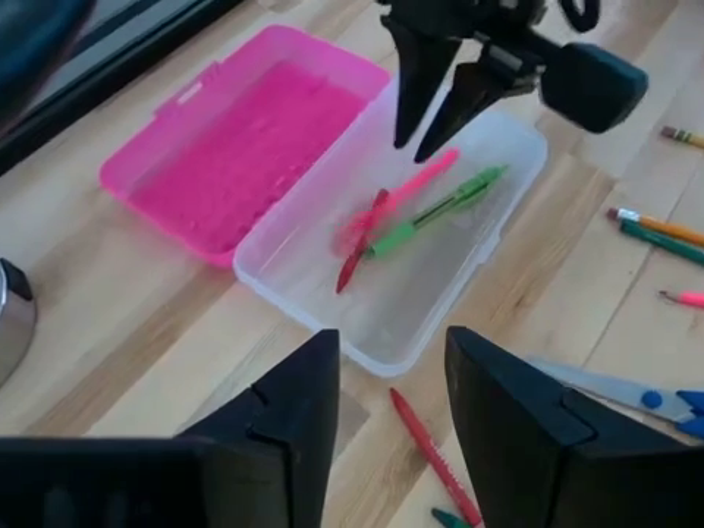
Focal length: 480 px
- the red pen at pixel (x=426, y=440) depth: 27.7 cm
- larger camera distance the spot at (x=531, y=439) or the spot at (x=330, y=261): The spot at (x=330, y=261)
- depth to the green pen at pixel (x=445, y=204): 35.2 cm
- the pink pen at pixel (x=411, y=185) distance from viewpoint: 36.2 cm
